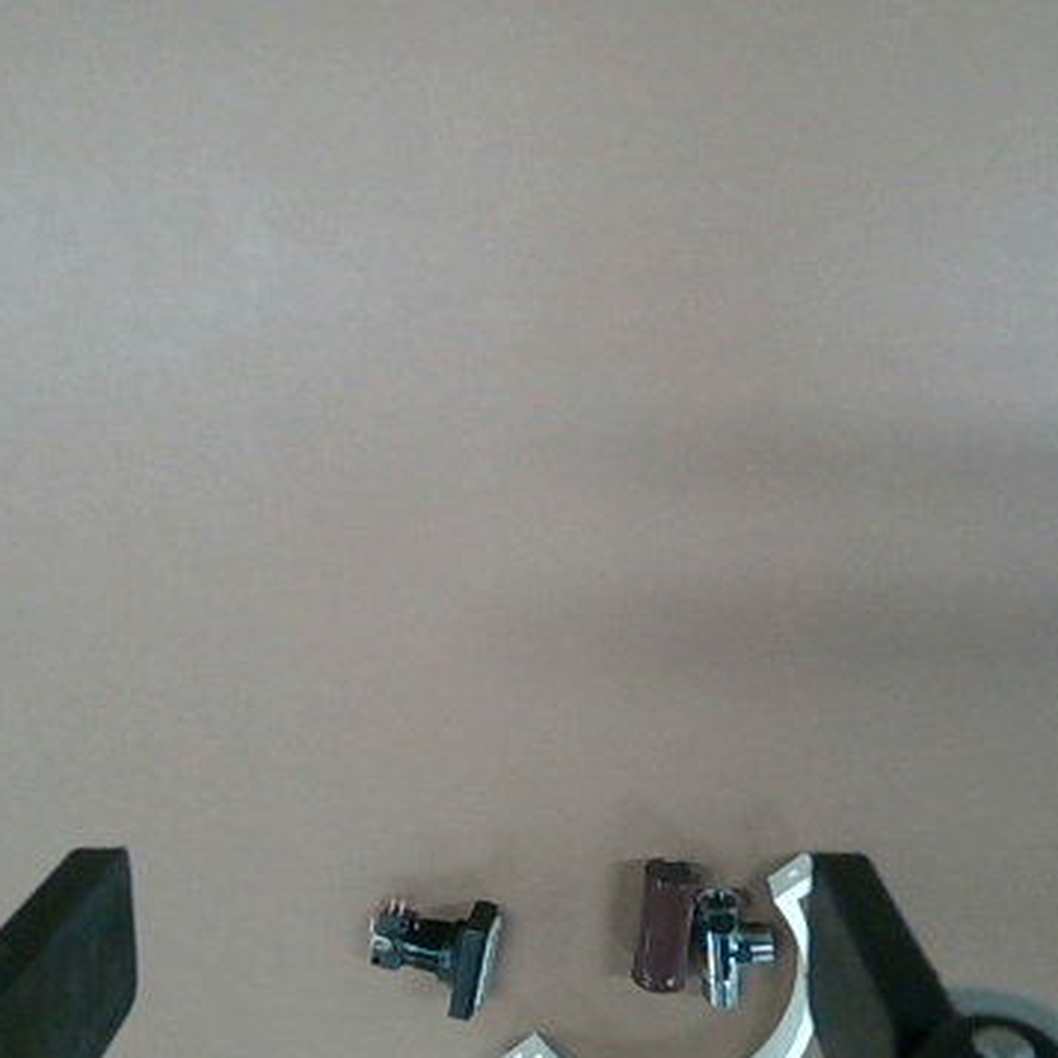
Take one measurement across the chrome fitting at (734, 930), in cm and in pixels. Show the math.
Real span ≈ 5.9 cm
Edge pixels: (734, 890), (734, 1003)
Span in the image = 1003 - 890 = 113 px
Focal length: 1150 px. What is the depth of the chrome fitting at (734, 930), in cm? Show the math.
Depth = focal length * real span / span in the image = 1150 * 5.9 / 113 = 60.0 cm
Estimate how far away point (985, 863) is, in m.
0.612
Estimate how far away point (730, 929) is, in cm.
59.4
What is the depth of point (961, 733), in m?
0.603
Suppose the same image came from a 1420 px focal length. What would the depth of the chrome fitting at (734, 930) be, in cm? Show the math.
Depth = focal length * real span / span in the image = 1420 * 5.9 / 113 = 74.1 cm
